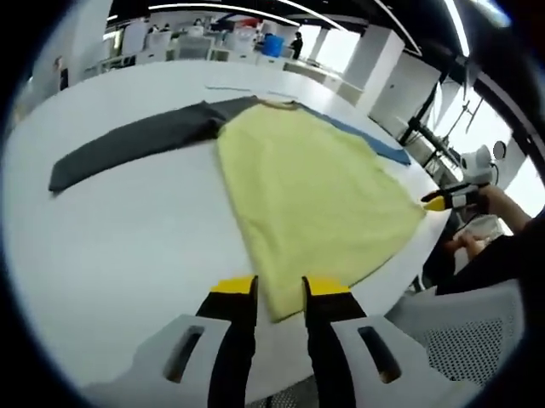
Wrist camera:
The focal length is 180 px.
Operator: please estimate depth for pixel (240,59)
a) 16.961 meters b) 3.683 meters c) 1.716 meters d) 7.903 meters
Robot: c)
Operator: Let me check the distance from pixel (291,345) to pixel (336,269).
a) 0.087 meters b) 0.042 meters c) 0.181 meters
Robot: a)
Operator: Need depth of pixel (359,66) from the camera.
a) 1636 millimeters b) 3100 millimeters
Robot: b)
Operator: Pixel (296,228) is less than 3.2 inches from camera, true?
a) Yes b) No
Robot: b)
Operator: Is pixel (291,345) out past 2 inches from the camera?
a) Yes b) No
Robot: a)
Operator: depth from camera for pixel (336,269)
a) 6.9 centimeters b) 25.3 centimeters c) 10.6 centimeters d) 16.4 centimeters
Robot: d)
